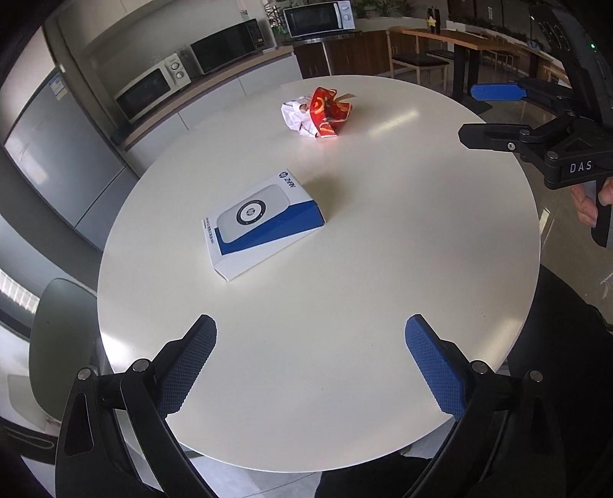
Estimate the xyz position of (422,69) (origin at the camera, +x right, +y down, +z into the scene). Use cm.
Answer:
(92.1, -151.9, 132.5)

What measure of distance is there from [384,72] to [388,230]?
2.77 m

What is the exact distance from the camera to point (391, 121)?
317 millimetres

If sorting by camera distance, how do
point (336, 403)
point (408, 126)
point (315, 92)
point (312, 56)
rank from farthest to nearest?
point (312, 56), point (408, 126), point (315, 92), point (336, 403)

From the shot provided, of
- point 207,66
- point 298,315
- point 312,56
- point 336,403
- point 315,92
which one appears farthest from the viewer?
point 312,56

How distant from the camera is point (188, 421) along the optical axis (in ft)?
0.53

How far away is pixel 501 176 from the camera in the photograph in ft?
0.71

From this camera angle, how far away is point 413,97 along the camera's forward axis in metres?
0.36

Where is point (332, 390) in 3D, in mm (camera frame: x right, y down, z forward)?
(17, 104, 157)

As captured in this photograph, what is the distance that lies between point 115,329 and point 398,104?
59.8 cm

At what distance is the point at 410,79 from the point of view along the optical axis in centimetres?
200.7

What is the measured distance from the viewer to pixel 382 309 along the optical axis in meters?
0.18

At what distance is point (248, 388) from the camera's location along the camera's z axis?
0.17 metres

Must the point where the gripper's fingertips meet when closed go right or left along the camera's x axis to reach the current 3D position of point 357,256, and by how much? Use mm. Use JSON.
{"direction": "right", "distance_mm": 43}

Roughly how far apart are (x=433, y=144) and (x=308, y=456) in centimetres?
37.8

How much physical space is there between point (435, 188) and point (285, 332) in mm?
217

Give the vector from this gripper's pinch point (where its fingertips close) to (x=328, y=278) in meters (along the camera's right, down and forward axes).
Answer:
(0.017, -0.013, 0.078)

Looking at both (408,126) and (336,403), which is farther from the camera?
(408,126)

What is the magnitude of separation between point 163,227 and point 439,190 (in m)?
0.39

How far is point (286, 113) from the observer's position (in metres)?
0.30

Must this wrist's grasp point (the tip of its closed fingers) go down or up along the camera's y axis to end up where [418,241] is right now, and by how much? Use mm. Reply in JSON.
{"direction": "up", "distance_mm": 46}

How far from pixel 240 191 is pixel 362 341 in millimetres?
246

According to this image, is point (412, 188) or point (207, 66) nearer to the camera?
point (412, 188)

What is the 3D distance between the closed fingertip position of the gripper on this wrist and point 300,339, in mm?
66

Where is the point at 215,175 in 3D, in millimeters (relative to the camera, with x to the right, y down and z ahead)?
(-157, -129, 351)

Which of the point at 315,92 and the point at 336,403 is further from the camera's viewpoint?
the point at 315,92

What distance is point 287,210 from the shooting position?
21.9 centimetres
